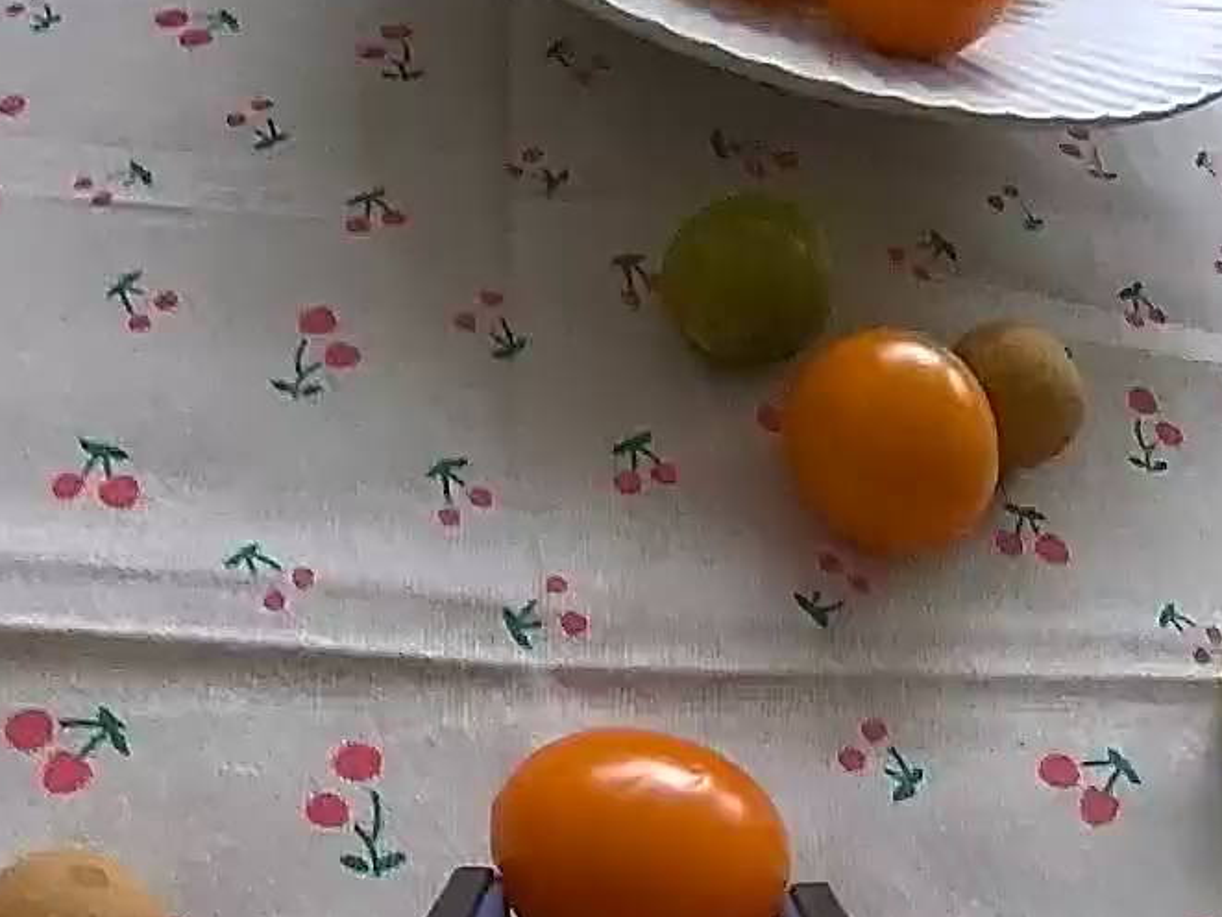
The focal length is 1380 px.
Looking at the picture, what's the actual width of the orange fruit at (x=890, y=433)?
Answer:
3.2 centimetres
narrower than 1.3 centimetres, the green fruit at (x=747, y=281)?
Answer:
no
